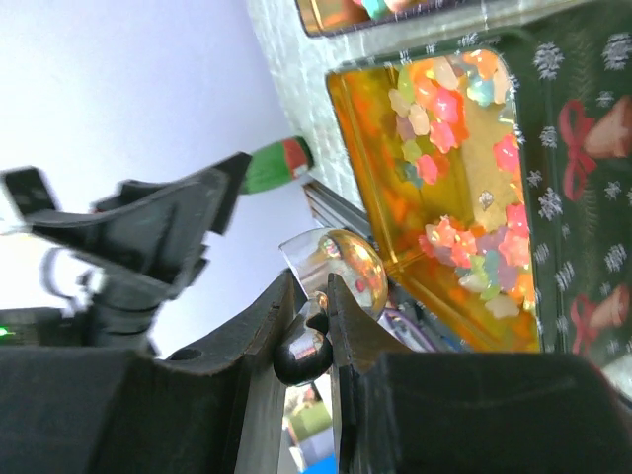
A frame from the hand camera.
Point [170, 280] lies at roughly 0.25 m from the camera.
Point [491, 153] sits 0.21 m from the camera.
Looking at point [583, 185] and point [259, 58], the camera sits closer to point [583, 185].
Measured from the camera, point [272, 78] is 0.66 m away.
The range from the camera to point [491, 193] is 0.22 m.
